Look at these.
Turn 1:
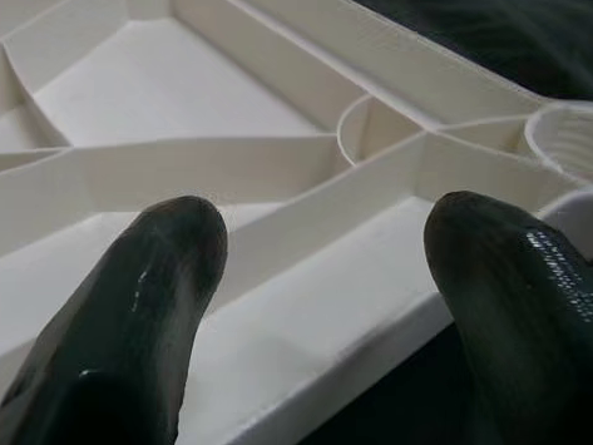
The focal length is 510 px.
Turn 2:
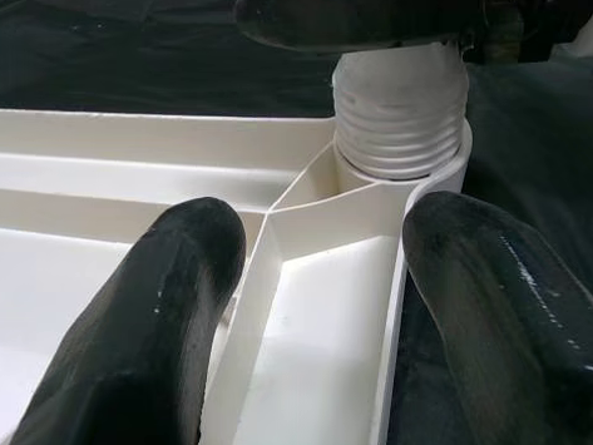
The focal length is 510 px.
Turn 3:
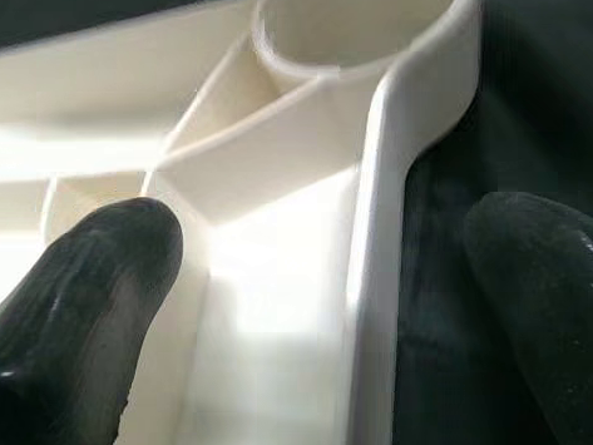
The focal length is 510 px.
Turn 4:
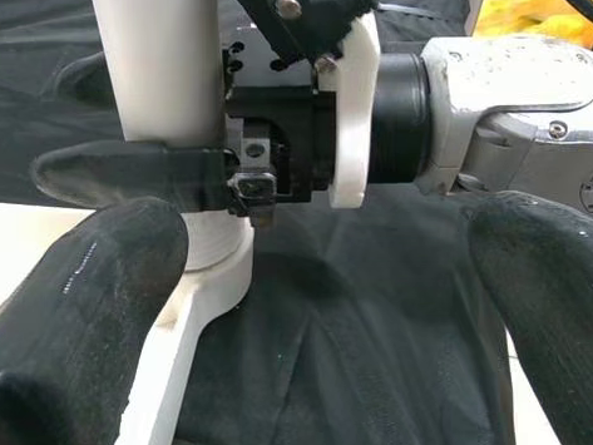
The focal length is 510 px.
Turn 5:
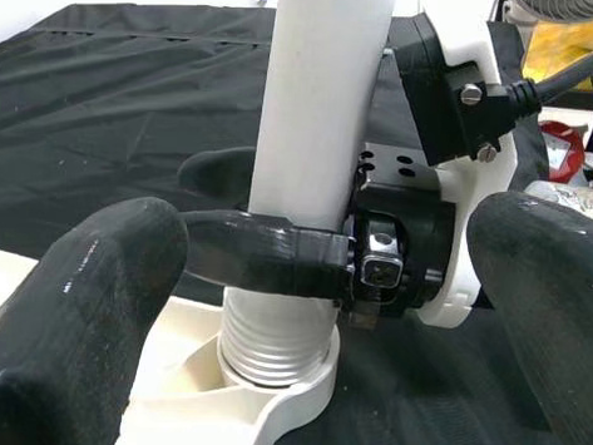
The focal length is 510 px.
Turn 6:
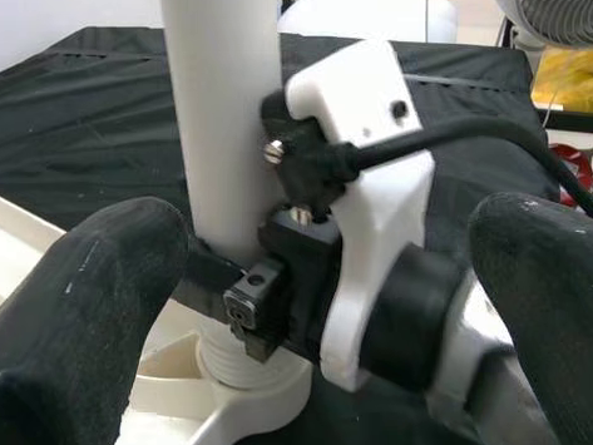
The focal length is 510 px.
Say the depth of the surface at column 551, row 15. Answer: 22.1 inches
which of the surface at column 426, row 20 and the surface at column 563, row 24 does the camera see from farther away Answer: the surface at column 426, row 20
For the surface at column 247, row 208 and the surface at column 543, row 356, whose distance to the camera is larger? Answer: the surface at column 247, row 208
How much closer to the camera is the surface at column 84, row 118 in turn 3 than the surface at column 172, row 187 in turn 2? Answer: 2.4 inches
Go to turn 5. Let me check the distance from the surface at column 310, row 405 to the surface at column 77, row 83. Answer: 21.5 inches
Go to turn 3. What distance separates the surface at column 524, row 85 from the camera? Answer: 5.3 inches
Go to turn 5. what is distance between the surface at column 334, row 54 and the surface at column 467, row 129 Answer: 1.9 inches
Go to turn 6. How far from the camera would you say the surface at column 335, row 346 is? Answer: 6.4 inches
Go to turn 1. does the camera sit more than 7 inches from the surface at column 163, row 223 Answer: no
